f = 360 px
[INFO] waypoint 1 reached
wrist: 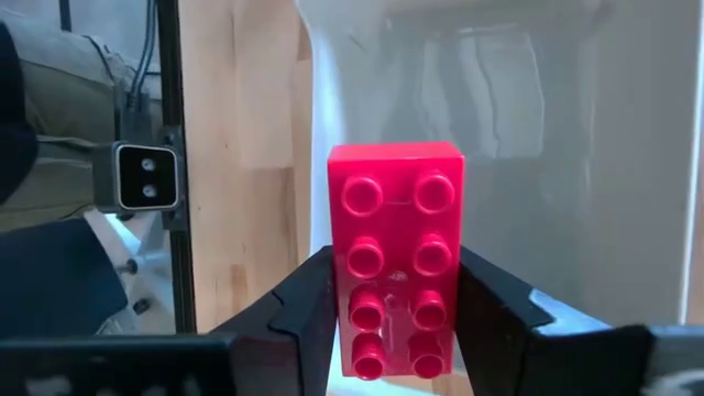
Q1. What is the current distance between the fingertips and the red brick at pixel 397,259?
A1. 2.0 centimeters

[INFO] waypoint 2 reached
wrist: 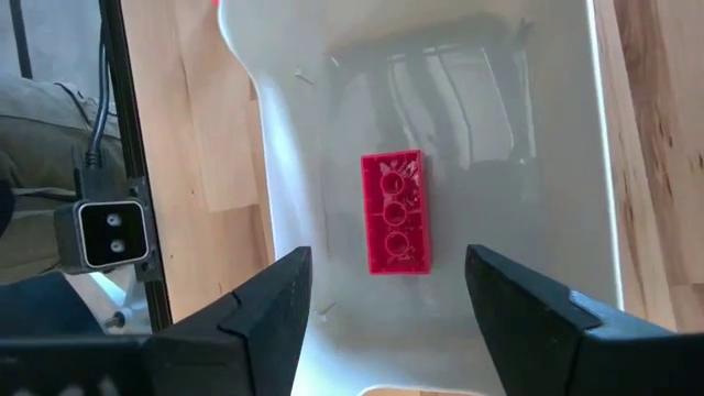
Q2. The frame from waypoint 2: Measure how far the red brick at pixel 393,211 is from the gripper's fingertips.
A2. 8.4 centimeters

